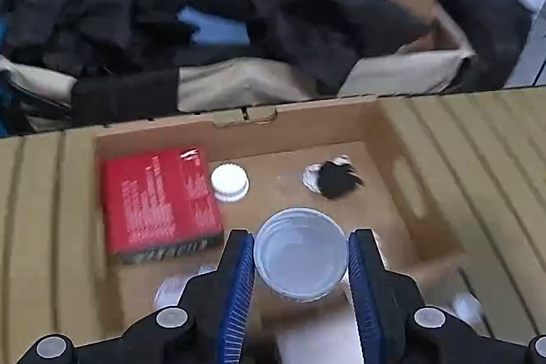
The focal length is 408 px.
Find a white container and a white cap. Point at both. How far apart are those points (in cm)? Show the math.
White container: pixel (323, 354), depth ≈ 28.6 cm
White cap: pixel (230, 181), depth ≈ 40.3 cm
Difference in the image plane ≈ 15.3 cm
Depth difference = 40.3 − 28.6 = 11.7 cm
Distance = √(difference in the image plane² + depth difference²) = √(15.3² + 11.7²) = 19.3 cm
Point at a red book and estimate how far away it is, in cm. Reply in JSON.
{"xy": [159, 204], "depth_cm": 35.3}
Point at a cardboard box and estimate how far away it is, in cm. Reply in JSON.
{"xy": [392, 173], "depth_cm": 43.5}
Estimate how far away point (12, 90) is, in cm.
48.1
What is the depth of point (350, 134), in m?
0.475
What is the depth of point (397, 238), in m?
0.406
